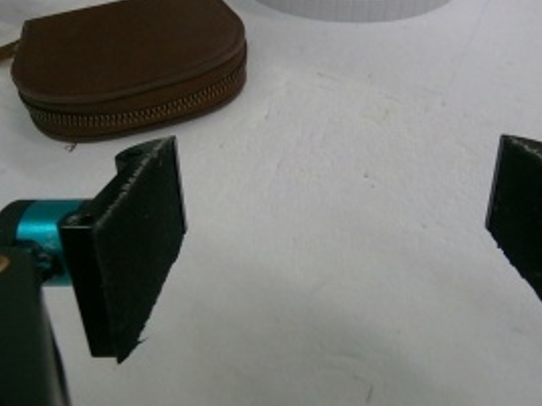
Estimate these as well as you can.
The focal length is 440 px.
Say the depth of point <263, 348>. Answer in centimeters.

It's about 13.8 centimeters away.

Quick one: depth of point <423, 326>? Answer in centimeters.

The depth is 13.9 centimeters.

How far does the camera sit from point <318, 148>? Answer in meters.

It's 0.194 meters away.

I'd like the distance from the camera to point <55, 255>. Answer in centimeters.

Roughly 7.9 centimeters.

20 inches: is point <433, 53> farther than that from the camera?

nope

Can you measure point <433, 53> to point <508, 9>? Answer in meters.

~0.079 meters

